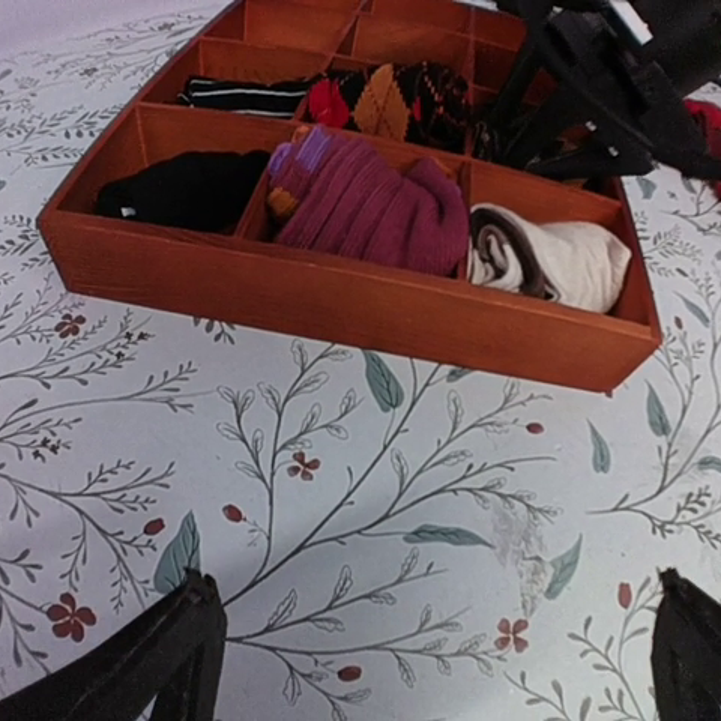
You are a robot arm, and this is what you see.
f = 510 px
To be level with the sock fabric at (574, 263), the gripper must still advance 14.9 centimetres.
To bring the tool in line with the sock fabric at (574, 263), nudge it right.
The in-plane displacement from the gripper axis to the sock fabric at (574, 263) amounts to 6.0 centimetres right and 3.0 centimetres up.
